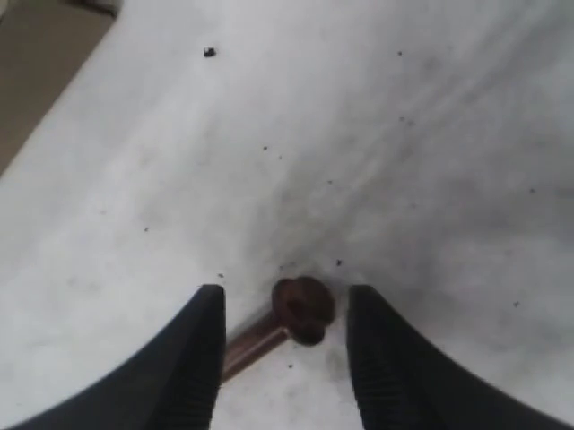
Q1. Which one is less deep in the scene, pixel <252, 397> or pixel <326, 160>?
A1. Pixel <326, 160>

Q2. Which one is less deep in the scene, pixel <499, 79> or pixel <239, 76>?
A2. Pixel <499, 79>

Q3. Work out how far pixel <535, 290> is from the camera's viewpoint.
A3. 117 mm

Q4. Say the depth of pixel <491, 181>.
A4. 116 mm

Q5. Would you say pixel <531, 176> lies more than 70 mm from where the camera is? Write 1 for yes and 0 for no.
A5. 1

Q6. how far away is pixel <252, 397> from pixel <531, 176>
A6. 111 mm

